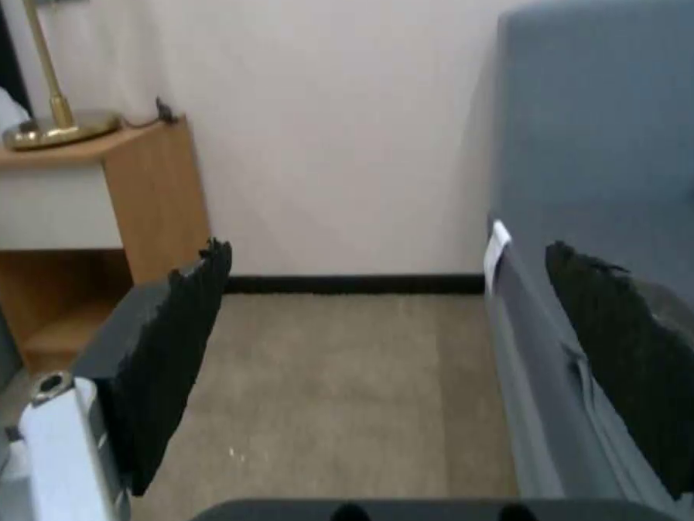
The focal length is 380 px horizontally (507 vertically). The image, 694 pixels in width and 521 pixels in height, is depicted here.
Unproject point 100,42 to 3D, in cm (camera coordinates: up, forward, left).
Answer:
(45.9, 107.0, 69.0)

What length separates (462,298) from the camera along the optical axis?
1093mm

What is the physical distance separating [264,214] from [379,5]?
53.3cm

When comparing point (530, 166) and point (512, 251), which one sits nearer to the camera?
point (512, 251)

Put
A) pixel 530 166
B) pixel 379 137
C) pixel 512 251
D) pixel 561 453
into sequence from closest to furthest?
pixel 561 453 < pixel 512 251 < pixel 530 166 < pixel 379 137

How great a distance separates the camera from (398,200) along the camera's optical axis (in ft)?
3.438

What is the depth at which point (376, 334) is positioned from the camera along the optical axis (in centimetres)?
101.4

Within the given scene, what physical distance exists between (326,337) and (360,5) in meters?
0.639

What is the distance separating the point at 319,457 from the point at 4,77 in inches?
47.28

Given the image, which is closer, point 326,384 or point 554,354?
point 554,354

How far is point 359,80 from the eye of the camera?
0.971 m

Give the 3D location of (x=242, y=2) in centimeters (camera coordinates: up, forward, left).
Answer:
(49.4, 96.6, 26.6)

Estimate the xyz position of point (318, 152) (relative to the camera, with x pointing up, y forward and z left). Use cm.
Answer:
(22.4, 104.9, 7.8)

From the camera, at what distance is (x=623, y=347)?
0.291 ft

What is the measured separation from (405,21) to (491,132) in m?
0.299

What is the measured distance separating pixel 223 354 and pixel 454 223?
678mm

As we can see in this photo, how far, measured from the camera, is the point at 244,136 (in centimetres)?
107.2

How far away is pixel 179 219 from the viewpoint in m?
1.029

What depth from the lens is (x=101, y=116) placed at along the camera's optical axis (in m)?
0.967

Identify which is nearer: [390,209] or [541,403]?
[541,403]

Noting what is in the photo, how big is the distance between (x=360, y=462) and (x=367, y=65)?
70.1 cm

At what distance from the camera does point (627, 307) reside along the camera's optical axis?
3.47 inches

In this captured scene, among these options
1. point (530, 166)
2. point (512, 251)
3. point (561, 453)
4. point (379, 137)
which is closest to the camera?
point (561, 453)
